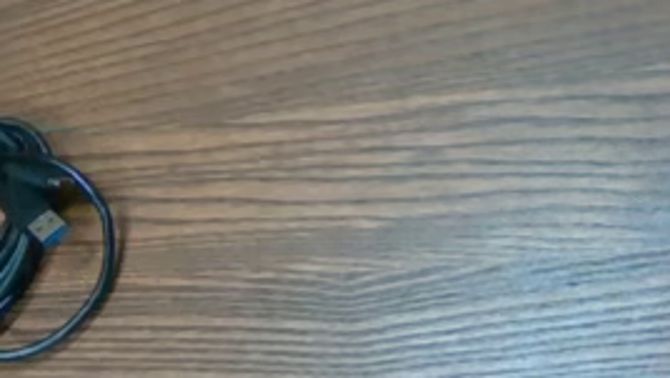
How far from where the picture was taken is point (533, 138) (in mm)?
321

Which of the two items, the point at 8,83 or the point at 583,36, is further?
the point at 8,83

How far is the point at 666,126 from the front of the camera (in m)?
0.31

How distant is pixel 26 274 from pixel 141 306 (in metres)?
0.06

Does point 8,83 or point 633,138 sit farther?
point 8,83

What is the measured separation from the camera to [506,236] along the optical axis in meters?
0.31

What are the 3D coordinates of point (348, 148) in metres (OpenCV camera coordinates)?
(0.006, -0.017, 0.343)

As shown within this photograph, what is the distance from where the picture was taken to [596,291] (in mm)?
297

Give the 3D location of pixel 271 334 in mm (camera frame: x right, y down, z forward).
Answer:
(-25, 56, 328)

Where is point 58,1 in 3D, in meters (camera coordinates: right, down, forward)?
(-0.146, -0.099, 0.420)

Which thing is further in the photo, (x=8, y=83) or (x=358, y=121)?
(x=8, y=83)

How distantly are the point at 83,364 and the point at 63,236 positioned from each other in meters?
0.06

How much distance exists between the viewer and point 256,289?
0.34 meters

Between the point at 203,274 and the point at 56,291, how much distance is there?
0.07 meters

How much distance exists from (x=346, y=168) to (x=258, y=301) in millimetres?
64

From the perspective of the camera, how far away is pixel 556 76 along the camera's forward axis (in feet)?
1.07

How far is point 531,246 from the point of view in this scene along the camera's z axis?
30.8 centimetres

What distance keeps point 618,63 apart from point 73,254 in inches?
9.74

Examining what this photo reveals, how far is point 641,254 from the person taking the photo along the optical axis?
0.30 meters

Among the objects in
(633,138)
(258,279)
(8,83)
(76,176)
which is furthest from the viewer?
(8,83)

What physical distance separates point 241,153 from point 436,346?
0.389 feet

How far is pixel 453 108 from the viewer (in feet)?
1.10

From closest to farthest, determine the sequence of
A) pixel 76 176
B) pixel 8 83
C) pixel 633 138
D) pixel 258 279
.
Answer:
pixel 633 138, pixel 258 279, pixel 76 176, pixel 8 83
